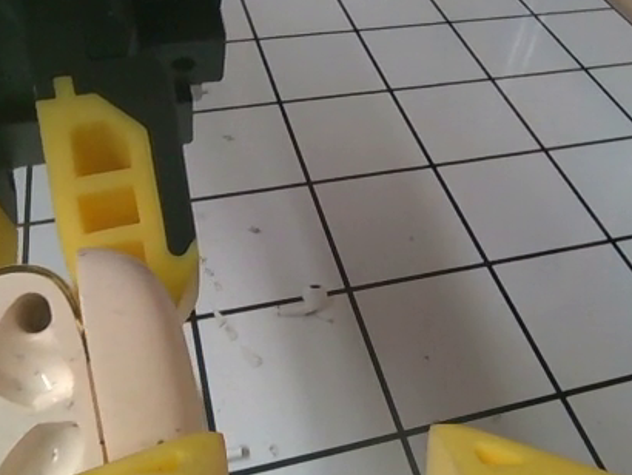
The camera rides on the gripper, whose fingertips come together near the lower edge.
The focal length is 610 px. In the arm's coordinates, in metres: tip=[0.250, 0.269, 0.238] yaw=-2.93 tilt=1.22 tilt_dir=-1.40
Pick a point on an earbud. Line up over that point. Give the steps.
Earbud: pixel (312, 299)
Going straight down, the gripper lands: below the picture
Offset right in the picture: about 0.019 m
Offset up in the picture: about 0.193 m
Picture right, in the arm's axes = (cos(yaw), sin(yaw)) = (cos(-2.93), sin(-2.93)) = (-0.978, -0.210)
Picture up, in the arm's axes = (-sin(yaw), cos(yaw)) = (0.210, -0.978)
Move = offset right * picture right + offset up * picture up = 0.019 * (-0.978, -0.210) + 0.193 * (0.210, -0.978) = (0.022, -0.193) m
New position = tip + move = (0.250, 0.269) + (0.022, -0.193) = (0.272, 0.076) m
Distance to move = sqrt(0.022^2 + (-0.193)^2) = 0.194 m
Lined up before the move (within 0.02 m)? 0.194 >= 0.02, so no
